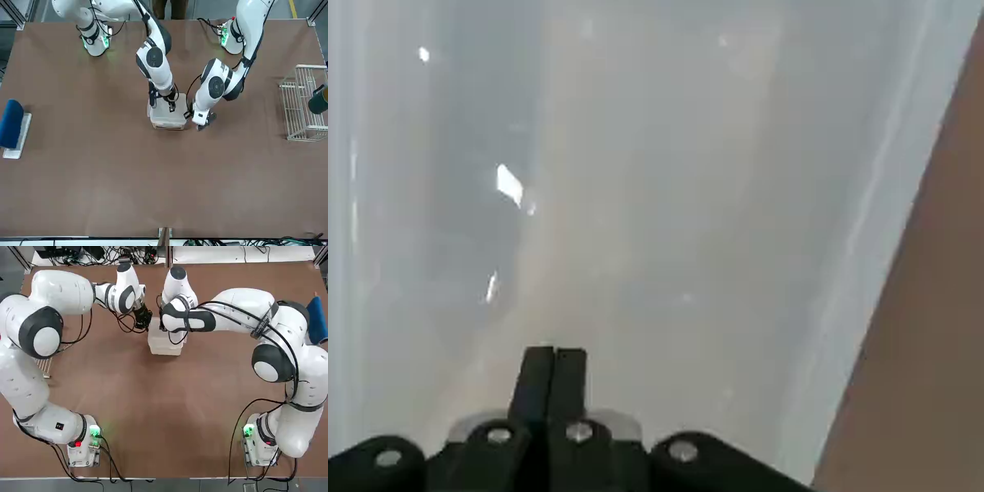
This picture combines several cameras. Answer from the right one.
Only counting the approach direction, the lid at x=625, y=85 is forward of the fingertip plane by 4.4 inches.
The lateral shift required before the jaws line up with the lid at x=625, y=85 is 0.8 inches to the right.
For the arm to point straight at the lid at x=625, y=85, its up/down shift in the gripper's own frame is 2.7 inches up.
